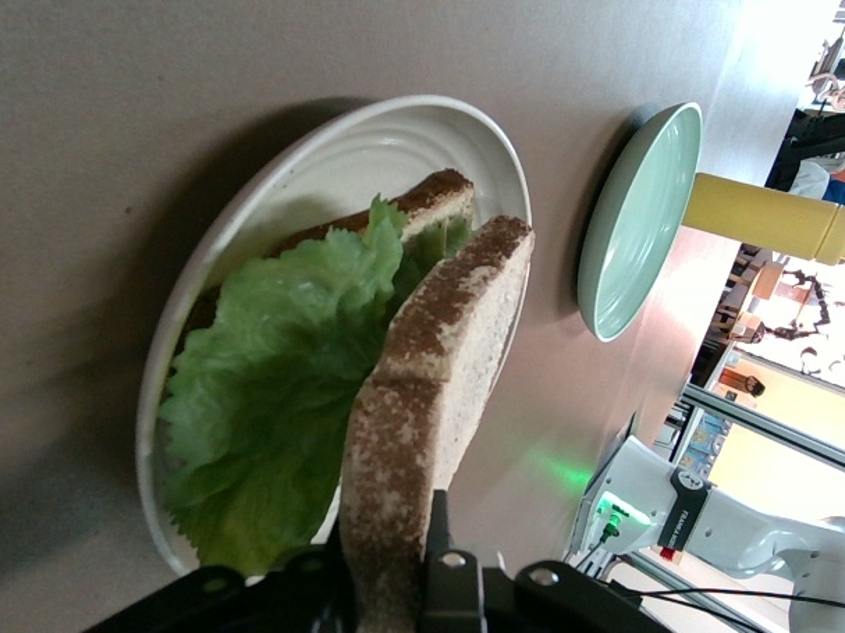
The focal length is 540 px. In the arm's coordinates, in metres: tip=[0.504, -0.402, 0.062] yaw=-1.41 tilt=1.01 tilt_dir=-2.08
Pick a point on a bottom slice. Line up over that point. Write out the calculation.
Bottom slice: at (435, 198)
Going straight down, the gripper lands at: (254, 416)
Gap right in the image ≈ 0.087 m
Gap up in the image ≈ 0.060 m
Image right, in the arm's axes = (cos(yaw), sin(yaw)) = (cos(-1.41), sin(-1.41)) = (0.160, -0.987)
Image up, in the arm's axes = (-sin(yaw), cos(yaw)) = (0.987, 0.160)
Move = gap right * image right + gap up * image up = 0.087 * (0.160, -0.987) + 0.060 * (0.987, 0.160) = (0.073, -0.076) m
New position = tip + move = (0.504, -0.402) + (0.073, -0.076) = (0.577, -0.478) m
Distance to move = sqrt(0.073^2 + (-0.076)^2) = 0.105 m
Already lined up (within 0.02 m)? 0.105 >= 0.02, so no
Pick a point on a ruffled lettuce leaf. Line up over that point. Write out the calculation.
Ruffled lettuce leaf: at (280, 383)
Going straight down, the gripper lands at: (254, 416)
Gap right in the image ≈ -0.009 m, after correcting for the viewing angle (in raw pixels, the point is right of the landing spot)
Gap up in the image ≈ 0.046 m
Image right, in the arm's axes = (cos(yaw), sin(yaw)) = (cos(-1.41), sin(-1.41)) = (0.160, -0.987)
Image up, in the arm's axes = (-sin(yaw), cos(yaw)) = (0.987, 0.160)
Move = gap right * image right + gap up * image up = -0.009 * (0.160, -0.987) + 0.046 * (0.987, 0.160) = (0.044, 0.016) m
New position = tip + move = (0.504, -0.402) + (0.044, 0.016) = (0.548, -0.386) m
Distance to move = sqrt(0.044^2 + 0.016^2) = 0.047 m
Already lined up (within 0.02 m)? 0.047 >= 0.02, so no
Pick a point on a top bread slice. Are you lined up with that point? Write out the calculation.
Top bread slice: at (426, 383)
Going straight down, the gripper lands at: (254, 416)
Gap right in the image ≈ 0.000 m
Gap up in the image ≈ 0.066 m
Image right, in the arm's axes = (cos(yaw), sin(yaw)) = (cos(-1.41), sin(-1.41)) = (0.160, -0.987)
Image up, in the arm's axes = (-sin(yaw), cos(yaw)) = (0.987, 0.160)
Move = gap right * image right + gap up * image up = 0.000 * (0.160, -0.987) + 0.066 * (0.987, 0.160) = (0.065, 0.011) m
New position = tip + move = (0.504, -0.402) + (0.065, 0.011) = (0.569, -0.391) m
Distance to move = sqrt(0.065^2 + 0.011^2) = 0.066 m
Lined up (within 0.02 m)? 0.066 >= 0.02, so no
